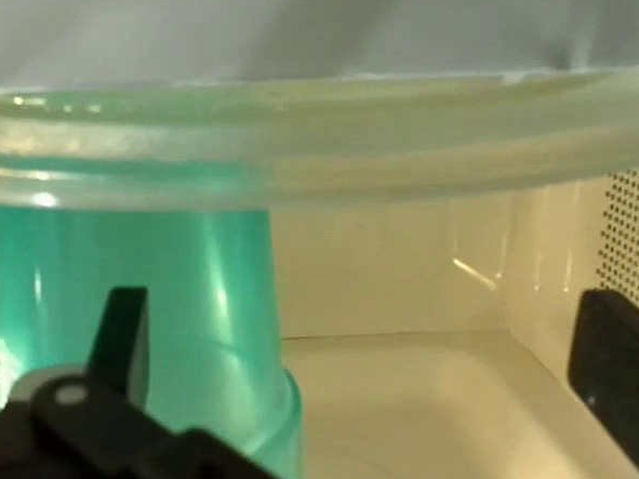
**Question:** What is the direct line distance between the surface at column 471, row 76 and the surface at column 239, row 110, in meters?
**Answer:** 0.046 m

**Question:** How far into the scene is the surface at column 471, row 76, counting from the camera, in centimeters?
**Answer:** 16.0 cm

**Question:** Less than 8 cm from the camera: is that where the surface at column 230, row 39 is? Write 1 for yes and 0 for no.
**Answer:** 0

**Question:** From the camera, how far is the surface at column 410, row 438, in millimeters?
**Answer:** 394 mm

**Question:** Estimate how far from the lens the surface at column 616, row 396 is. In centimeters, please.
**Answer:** 15.2 cm

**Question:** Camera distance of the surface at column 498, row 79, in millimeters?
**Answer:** 162 mm

